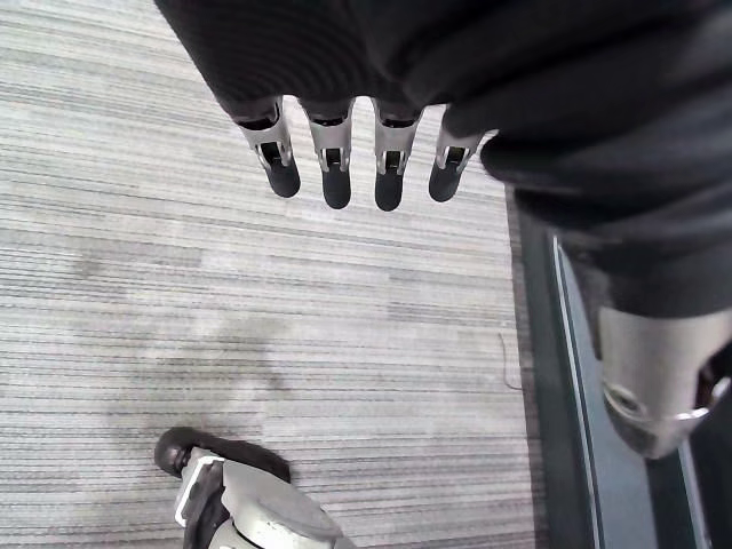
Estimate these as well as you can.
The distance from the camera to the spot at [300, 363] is 0.535 meters.
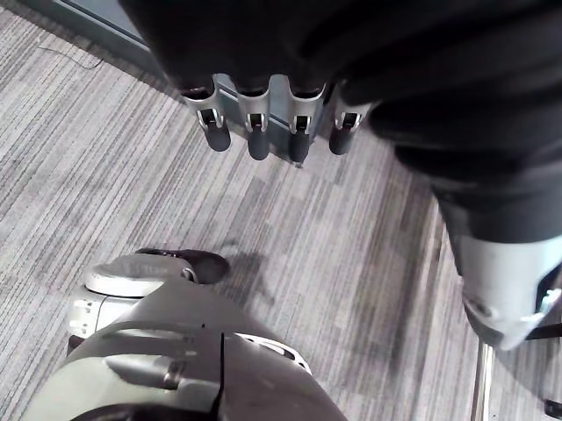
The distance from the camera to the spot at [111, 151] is 0.536 meters.
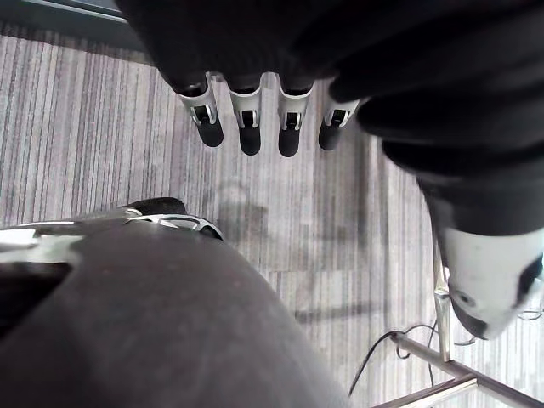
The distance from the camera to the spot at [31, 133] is 0.475 meters.
